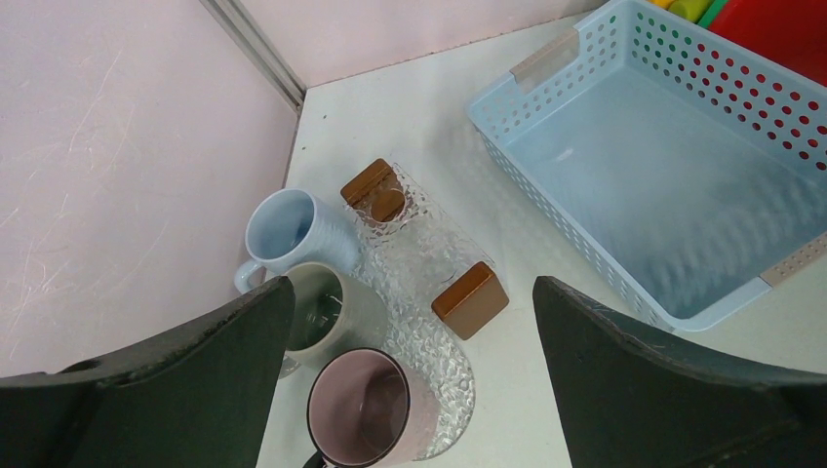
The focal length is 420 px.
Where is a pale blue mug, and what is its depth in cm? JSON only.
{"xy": [280, 228], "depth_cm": 49.6}
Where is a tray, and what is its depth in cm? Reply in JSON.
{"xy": [649, 129], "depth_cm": 43.9}
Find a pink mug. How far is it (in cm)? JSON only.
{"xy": [372, 405], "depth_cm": 40.5}
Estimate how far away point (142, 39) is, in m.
0.46
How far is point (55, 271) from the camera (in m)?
0.36
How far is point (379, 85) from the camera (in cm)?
63.0
